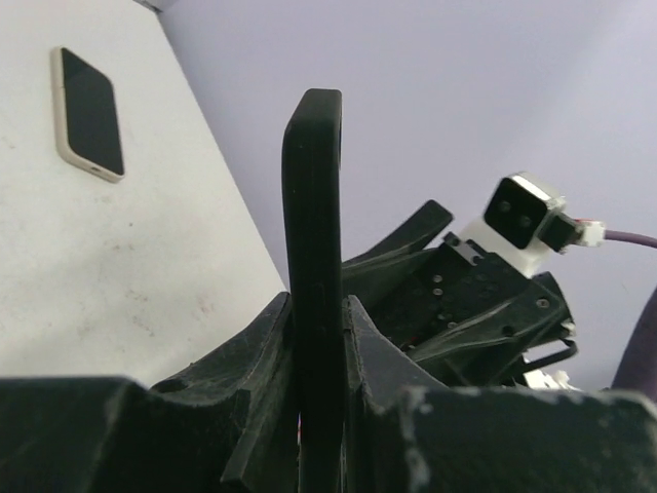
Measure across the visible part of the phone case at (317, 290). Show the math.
True size ~ 1.1 cm
Edges: (291, 291), (342, 290)
Apparent size = sqrt((342 - 291)**2 + (291 - 290)**2) = 51 px
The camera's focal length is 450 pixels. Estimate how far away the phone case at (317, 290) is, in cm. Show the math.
Depth = focal length * true size / apparent size = 450 * 1.1 / 51 = 9.7 cm
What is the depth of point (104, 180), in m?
0.471
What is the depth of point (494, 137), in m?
0.739
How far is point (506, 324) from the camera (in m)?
0.262
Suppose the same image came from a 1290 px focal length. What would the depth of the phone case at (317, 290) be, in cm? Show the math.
Depth = focal length * true size / apparent size = 1290 * 1.1 / 51 = 27.8 cm
